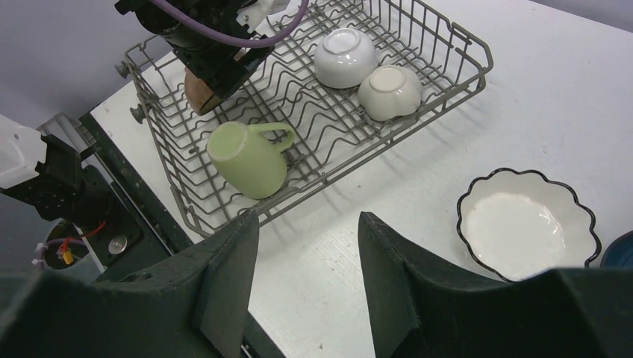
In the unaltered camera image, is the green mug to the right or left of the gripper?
left
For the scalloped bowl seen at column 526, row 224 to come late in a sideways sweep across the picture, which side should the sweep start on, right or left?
left
